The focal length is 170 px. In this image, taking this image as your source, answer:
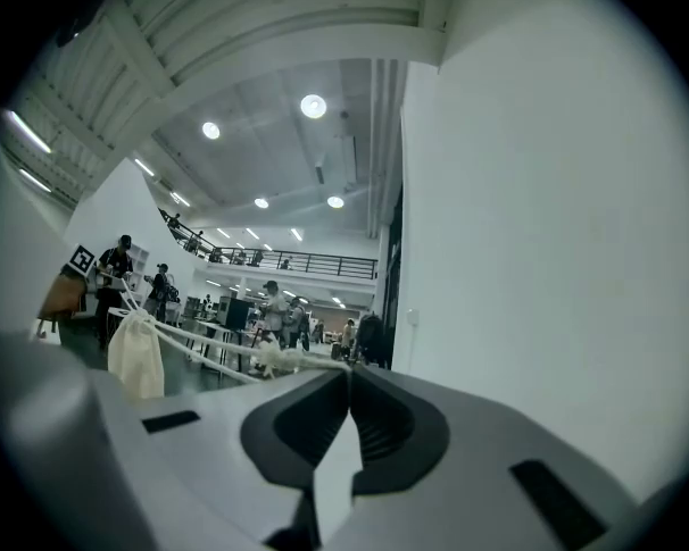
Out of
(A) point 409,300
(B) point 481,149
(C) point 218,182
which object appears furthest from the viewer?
(C) point 218,182

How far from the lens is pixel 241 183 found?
604.9 centimetres

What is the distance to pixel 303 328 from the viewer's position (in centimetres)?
392.4

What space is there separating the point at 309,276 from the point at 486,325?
6.446m

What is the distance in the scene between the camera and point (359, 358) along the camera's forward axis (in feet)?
12.013

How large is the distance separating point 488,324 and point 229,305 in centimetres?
300.0

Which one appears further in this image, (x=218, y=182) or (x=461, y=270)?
(x=218, y=182)

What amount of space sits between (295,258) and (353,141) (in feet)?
16.232

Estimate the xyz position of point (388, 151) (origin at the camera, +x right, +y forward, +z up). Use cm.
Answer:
(98.5, 343.3, 289.6)

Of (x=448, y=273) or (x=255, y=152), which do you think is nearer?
(x=448, y=273)

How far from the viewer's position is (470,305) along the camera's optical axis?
39.2 centimetres

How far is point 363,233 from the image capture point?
7.181 m

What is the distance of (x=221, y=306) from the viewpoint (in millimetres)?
2497

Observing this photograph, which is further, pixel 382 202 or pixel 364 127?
pixel 382 202

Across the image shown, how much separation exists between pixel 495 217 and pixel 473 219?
0.103 meters

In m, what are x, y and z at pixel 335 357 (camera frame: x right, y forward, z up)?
(-0.267, 4.745, -2.406)

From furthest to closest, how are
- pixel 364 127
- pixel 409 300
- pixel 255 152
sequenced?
1. pixel 255 152
2. pixel 364 127
3. pixel 409 300

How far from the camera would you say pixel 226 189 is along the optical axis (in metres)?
6.332

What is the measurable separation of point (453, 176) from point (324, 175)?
16.752 ft

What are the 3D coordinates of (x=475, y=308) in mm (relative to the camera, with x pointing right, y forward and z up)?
(334, 365, -83)

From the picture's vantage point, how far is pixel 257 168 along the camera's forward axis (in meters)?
5.393

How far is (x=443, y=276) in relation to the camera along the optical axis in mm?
596

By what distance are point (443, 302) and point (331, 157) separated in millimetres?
5255
